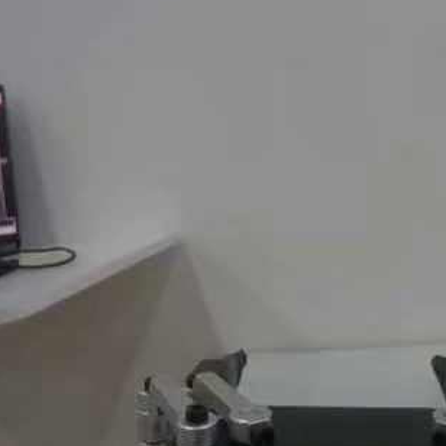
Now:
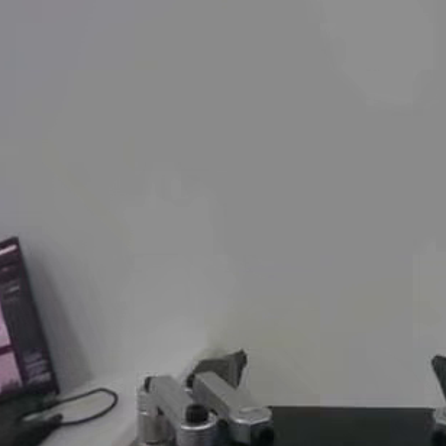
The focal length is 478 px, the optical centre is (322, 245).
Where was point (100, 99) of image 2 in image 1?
out of view
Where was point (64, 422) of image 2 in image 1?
[19, 265]
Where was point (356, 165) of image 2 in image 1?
[351, 93]
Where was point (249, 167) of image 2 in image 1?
[248, 70]
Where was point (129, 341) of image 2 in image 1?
[96, 215]
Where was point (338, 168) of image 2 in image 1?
[332, 92]
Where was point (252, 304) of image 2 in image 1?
[222, 205]
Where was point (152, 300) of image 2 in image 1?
[127, 180]
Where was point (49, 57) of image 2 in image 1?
out of view
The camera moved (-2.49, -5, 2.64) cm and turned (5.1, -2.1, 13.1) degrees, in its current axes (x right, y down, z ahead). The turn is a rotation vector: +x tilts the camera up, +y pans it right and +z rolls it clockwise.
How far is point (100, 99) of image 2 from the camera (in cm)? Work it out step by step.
Match in image 1: out of view, so can't triangulate
Depth by eye ≈ 69.3 cm
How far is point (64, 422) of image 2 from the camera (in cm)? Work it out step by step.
Match in image 1: (19, 265)
Lens distortion: small
Corrected for the turn = (19, 265) rotated by (-5.1, 2.1, -13.1) degrees = (56, 373)
Shift in y = 373 − 422 = -49 px
Pixels from centre = 373 − 245 = 128 px
Depth = (focal length × move down − pixels from centre × move ahead) ÷ shift = (478 × (-5) − 128 × 2.64) ÷ (-49) = (-2390 − 337.92) ÷ (-49) = -2727.92 ÷ (-49) = 55.7 cm
